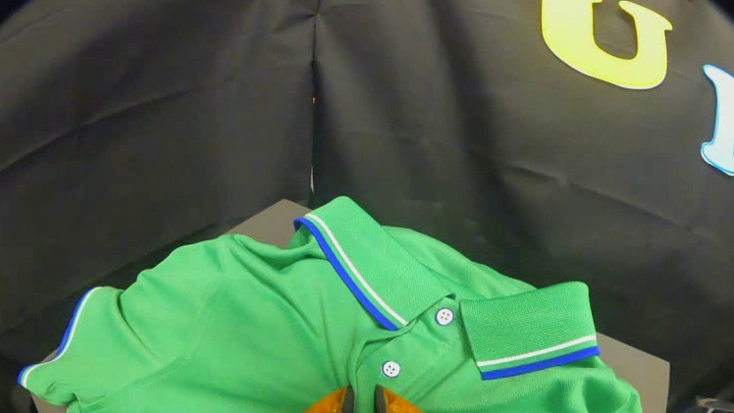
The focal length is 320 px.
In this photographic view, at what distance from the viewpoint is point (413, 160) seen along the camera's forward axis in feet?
2.485

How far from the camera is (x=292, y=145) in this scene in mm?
764

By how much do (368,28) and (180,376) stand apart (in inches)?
30.89

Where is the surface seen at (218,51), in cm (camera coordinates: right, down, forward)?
(-29.8, -38.6, 54.0)

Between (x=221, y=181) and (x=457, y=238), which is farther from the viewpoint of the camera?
(x=457, y=238)

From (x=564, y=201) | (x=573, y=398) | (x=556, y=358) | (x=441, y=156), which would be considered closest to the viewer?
(x=573, y=398)

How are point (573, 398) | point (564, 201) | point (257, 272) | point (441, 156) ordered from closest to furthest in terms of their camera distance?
point (573, 398) < point (257, 272) < point (564, 201) < point (441, 156)

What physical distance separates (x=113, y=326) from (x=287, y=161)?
0.648m

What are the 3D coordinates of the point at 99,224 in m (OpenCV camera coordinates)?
(-0.532, 0.003, 0.479)

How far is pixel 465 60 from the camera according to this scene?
607 millimetres

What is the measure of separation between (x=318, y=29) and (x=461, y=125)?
43.7 cm

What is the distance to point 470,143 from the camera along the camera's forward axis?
683 mm

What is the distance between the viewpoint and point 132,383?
0.383 feet

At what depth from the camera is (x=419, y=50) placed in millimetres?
633

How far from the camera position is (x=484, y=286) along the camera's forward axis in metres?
0.200

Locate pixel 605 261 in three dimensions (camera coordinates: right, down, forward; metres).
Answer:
(0.546, 0.112, 0.579)

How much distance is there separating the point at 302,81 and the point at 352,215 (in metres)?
0.612

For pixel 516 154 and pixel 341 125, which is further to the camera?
pixel 341 125

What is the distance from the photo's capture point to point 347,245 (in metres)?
0.213

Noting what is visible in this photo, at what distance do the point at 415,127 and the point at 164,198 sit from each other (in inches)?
22.58

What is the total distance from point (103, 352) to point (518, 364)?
254mm

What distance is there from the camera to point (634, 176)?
499 mm

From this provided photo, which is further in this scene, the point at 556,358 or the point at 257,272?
the point at 257,272
